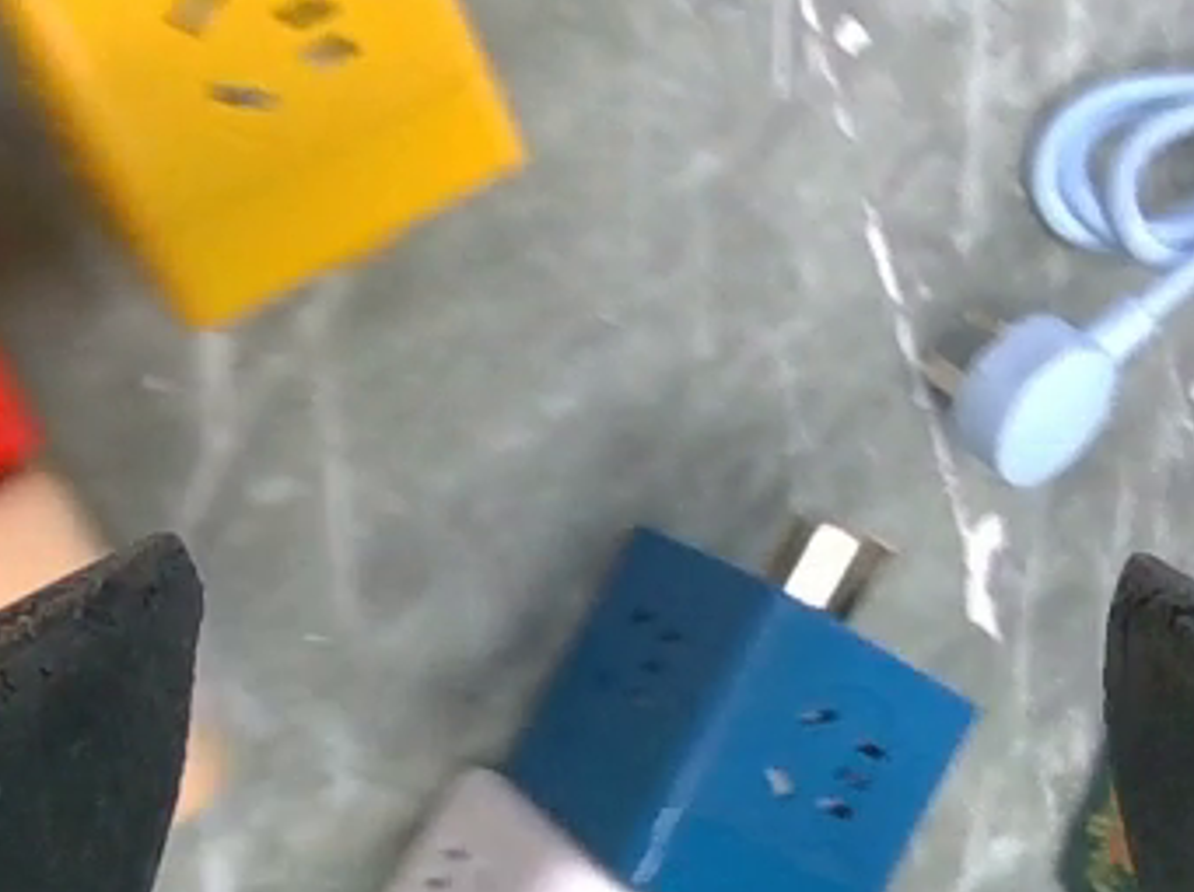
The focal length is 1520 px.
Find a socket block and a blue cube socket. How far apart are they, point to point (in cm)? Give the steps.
Socket block: at (229, 12), depth ≈ 21.3 cm
Blue cube socket: at (733, 753), depth ≈ 27.0 cm
Difference in the image plane ≈ 13.8 cm
Depth difference = 27.0 - 21.3 = 5.7 cm
Straight-line distance = sqrt(difference in the image plane^2 + depth difference^2) = sqrt(13.8^2 + 5.7^2) = 14.9 cm
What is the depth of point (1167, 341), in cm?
39.4
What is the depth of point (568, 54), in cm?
30.3
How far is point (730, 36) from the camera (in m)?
0.321
